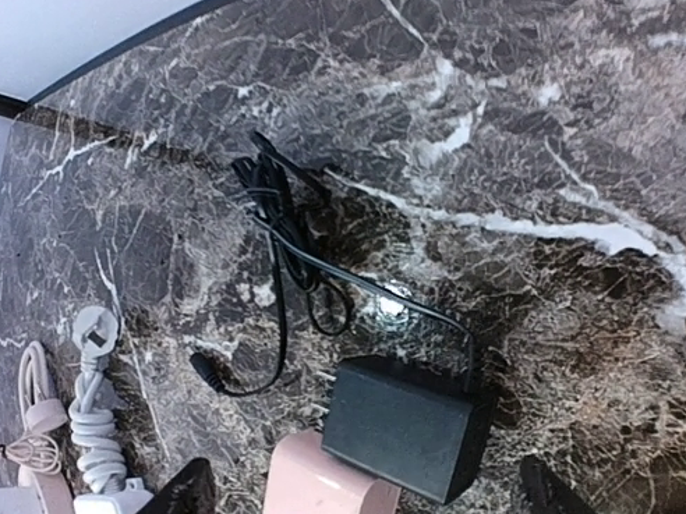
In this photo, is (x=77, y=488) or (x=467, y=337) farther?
(x=77, y=488)

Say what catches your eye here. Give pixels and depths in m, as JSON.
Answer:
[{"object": "black plug adapter", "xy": [403, 425], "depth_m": 0.137}, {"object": "peach cube", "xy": [326, 506], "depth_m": 0.148}]

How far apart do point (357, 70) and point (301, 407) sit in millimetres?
146

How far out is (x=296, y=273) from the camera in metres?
0.182

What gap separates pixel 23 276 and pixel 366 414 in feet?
1.593

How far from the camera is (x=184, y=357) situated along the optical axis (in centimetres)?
24.7

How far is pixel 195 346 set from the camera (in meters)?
0.242

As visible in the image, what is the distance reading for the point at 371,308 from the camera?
17.9cm

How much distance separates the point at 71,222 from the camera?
1.222 feet

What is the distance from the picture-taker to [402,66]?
0.600 ft

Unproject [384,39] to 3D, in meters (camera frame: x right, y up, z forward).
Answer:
(0.017, 0.093, 0.190)

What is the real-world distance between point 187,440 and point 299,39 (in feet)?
0.720

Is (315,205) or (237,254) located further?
(237,254)

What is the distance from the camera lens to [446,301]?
16.1 centimetres

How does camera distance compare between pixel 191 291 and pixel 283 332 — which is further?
pixel 191 291

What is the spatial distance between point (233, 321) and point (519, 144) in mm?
151

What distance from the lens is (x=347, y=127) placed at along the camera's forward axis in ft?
0.644

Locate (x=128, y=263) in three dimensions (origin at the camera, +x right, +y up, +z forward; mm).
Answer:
(-142, -5, 295)
